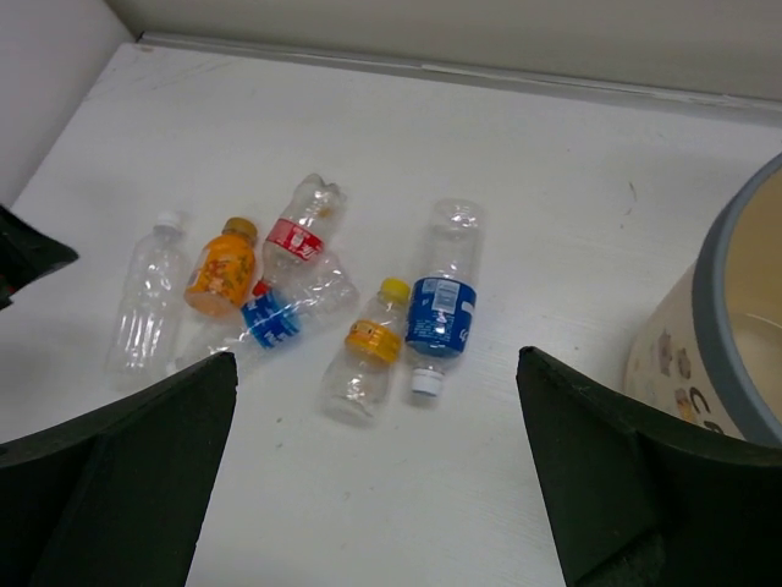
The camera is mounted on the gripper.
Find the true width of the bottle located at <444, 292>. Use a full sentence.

From the image, the width of the bottle located at <444, 292> is estimated at 6.3 centimeters.

